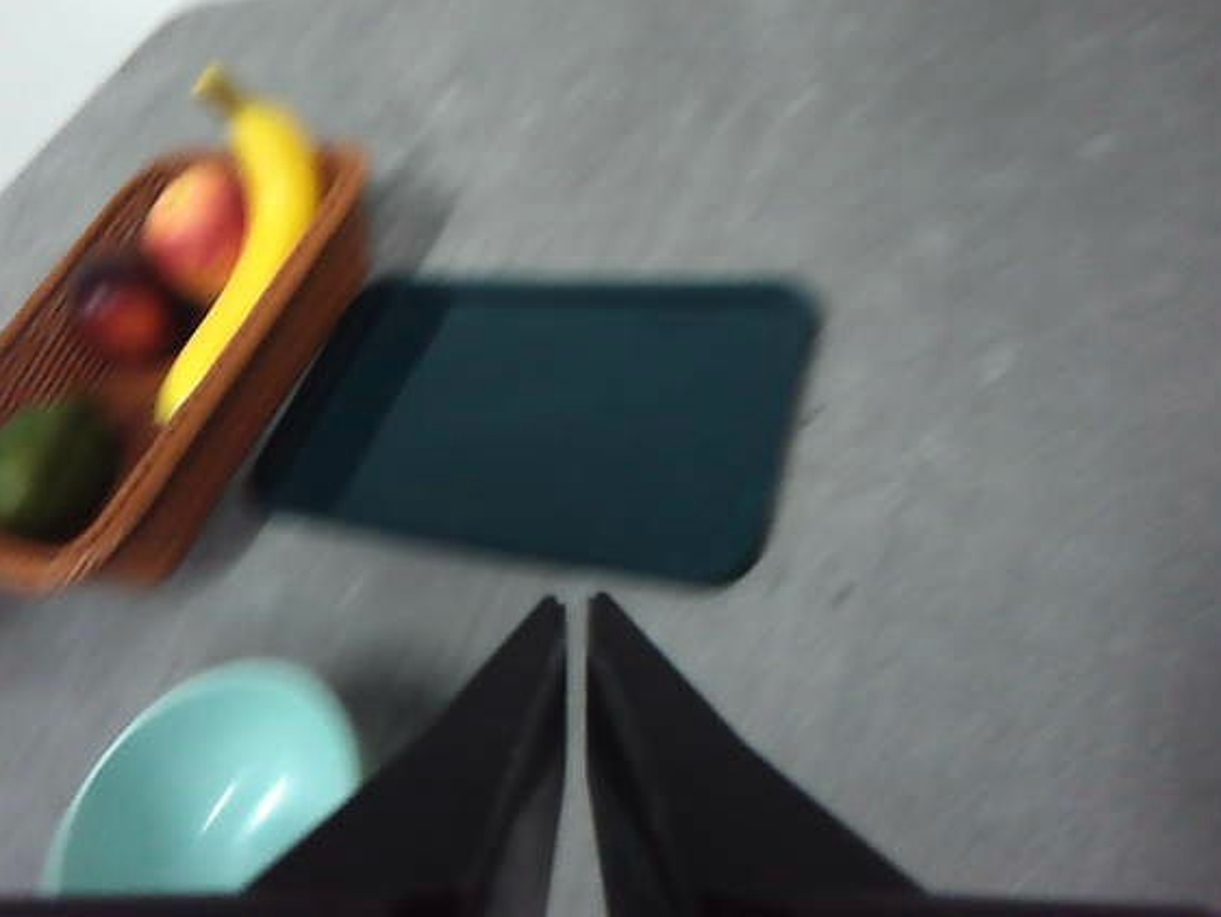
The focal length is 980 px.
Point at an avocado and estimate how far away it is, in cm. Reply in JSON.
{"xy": [44, 476], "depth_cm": 50.0}
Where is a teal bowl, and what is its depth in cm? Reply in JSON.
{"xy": [242, 759], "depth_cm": 38.8}
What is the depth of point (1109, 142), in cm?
44.3
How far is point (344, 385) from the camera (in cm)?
52.5
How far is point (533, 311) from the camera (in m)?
0.506
